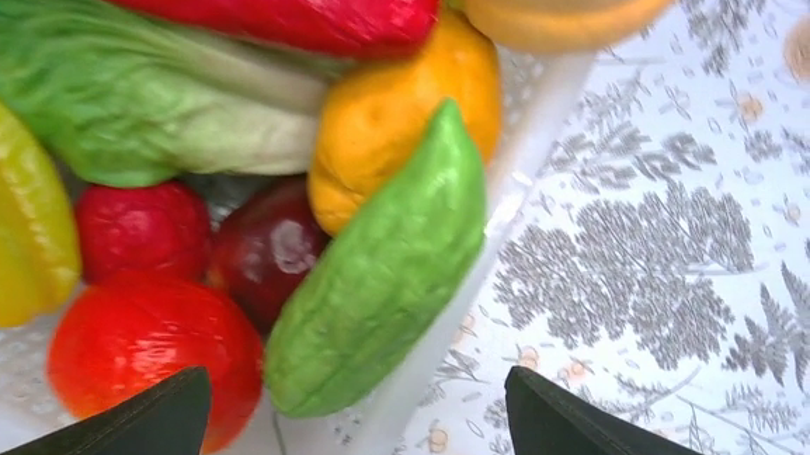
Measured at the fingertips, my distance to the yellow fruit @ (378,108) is 3.8 in.
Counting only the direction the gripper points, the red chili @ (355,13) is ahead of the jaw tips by 3.7 in.
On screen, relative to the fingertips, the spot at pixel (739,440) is lower.
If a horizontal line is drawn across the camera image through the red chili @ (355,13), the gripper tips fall below it.
